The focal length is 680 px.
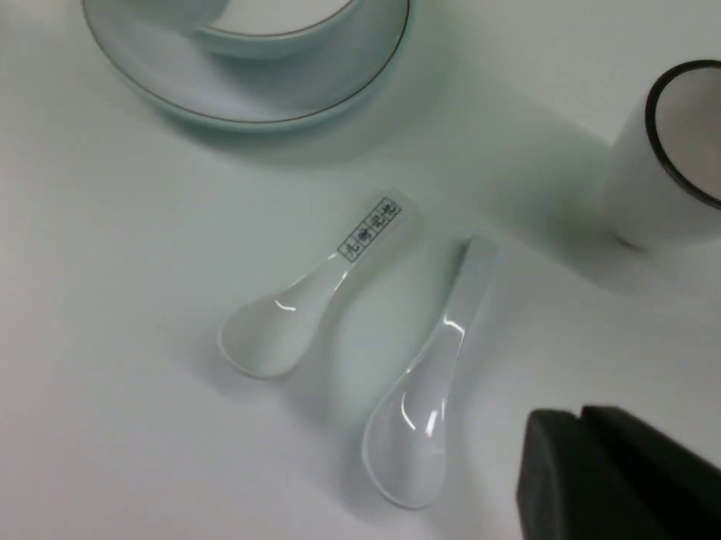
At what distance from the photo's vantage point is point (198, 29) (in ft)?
1.06

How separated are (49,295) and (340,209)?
0.15 meters

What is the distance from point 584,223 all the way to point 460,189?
2.73 inches

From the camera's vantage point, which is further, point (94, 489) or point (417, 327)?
point (417, 327)

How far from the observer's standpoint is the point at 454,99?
393 mm

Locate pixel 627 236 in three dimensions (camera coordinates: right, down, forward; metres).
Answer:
(0.138, -0.017, 0.361)

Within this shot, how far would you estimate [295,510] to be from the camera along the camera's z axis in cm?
29.9

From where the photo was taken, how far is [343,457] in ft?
1.02

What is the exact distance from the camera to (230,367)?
0.32m

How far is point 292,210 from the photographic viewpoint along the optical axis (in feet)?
1.15

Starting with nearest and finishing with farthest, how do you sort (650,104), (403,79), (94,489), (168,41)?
(94,489) → (650,104) → (168,41) → (403,79)

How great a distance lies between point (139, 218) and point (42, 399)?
0.10 meters

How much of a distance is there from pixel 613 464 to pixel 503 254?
272 millimetres

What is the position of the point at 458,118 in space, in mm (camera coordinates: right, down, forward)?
(55, -85, 388)

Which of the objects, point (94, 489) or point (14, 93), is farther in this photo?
point (14, 93)

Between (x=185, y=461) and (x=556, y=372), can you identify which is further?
(x=556, y=372)

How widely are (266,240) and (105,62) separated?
134 mm

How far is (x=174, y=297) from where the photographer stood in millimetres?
326

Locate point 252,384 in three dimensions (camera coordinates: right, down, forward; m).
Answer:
(-0.051, 0.054, 0.316)

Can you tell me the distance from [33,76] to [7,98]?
0.060 ft

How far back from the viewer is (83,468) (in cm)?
29.1

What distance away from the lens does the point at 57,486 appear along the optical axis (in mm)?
287

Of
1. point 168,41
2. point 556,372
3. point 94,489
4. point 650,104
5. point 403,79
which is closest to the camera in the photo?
point 94,489
